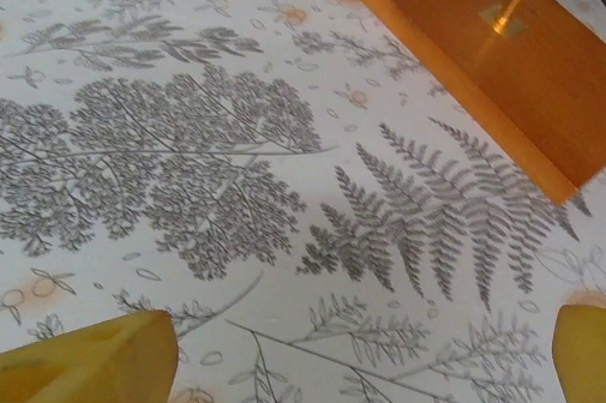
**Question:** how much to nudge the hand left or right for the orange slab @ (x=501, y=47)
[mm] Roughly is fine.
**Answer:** right: 84

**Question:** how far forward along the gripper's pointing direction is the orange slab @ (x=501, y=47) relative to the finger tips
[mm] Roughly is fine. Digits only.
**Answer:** 207

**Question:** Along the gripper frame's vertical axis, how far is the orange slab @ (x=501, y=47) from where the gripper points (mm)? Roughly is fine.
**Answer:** up: 12

